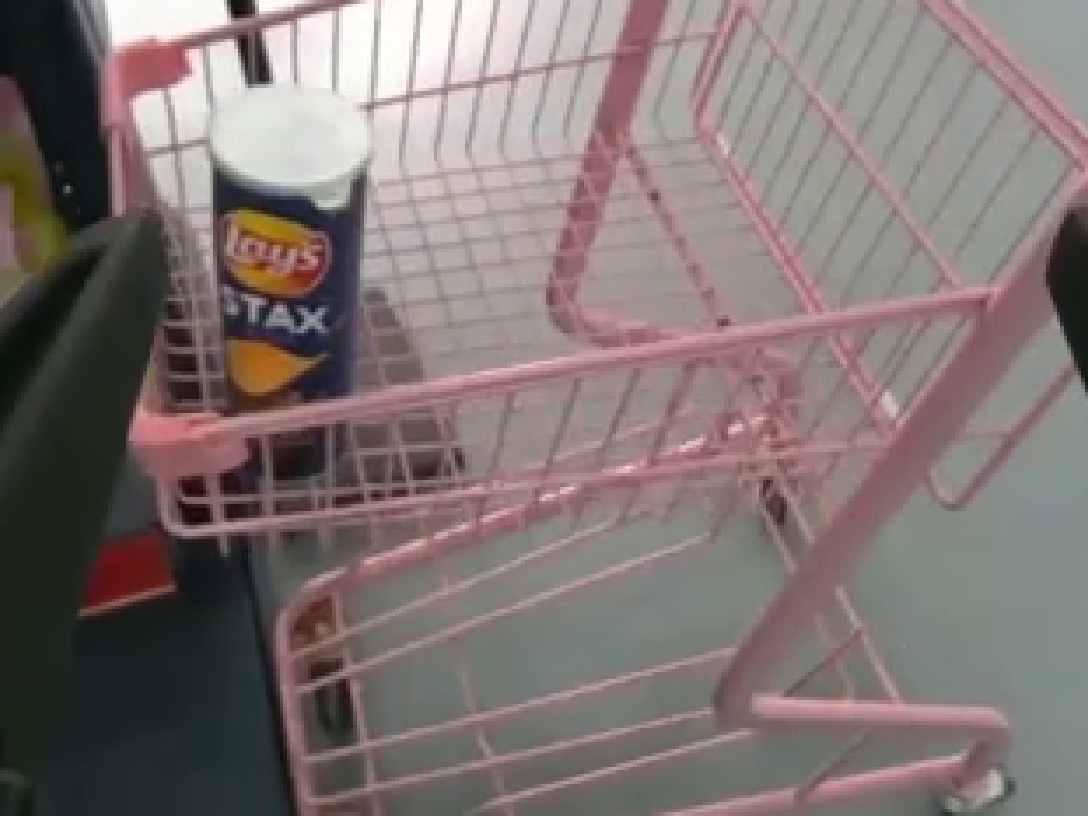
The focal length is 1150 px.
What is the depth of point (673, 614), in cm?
121.4
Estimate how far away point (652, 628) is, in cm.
120.4
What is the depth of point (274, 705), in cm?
103.0
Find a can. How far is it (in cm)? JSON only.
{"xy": [288, 131], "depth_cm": 47.5}
